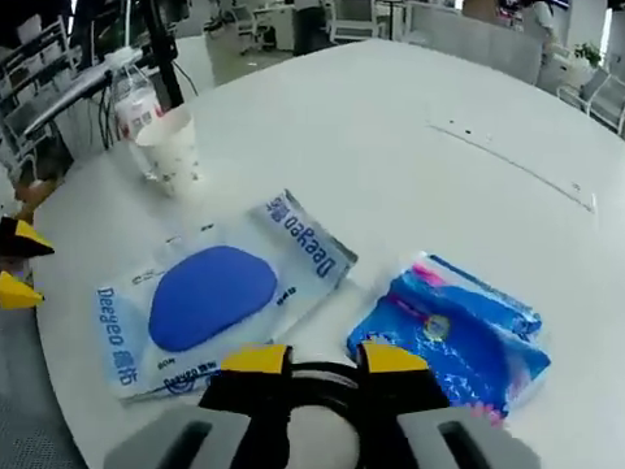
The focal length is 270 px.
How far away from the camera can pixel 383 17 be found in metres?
2.36

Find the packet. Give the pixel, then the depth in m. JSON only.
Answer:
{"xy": [213, 295], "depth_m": 0.199}

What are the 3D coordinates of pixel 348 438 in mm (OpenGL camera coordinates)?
(22, -128, -135)

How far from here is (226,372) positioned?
8.1cm

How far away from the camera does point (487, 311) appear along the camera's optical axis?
0.17 metres

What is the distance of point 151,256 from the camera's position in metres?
0.24

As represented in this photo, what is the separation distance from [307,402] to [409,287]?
0.10 meters

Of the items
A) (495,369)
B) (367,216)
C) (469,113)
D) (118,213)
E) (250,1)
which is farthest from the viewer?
(250,1)

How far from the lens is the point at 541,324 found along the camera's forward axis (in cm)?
15.5

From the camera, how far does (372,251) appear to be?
0.744ft

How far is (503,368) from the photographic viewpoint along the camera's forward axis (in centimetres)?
13.4

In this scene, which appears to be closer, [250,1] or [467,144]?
[467,144]

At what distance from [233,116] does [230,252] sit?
0.977ft

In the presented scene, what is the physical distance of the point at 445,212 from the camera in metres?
0.25

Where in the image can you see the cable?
[317,438]

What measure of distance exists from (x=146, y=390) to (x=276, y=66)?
2.332 ft

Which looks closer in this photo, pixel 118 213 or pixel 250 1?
pixel 118 213

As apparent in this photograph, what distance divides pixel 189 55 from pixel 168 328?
1.98m

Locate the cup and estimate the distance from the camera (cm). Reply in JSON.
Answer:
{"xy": [169, 152], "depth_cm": 23.5}

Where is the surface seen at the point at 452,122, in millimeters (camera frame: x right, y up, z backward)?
(223, 175, -369)

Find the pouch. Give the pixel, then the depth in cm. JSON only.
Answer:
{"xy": [454, 328], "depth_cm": 16.2}
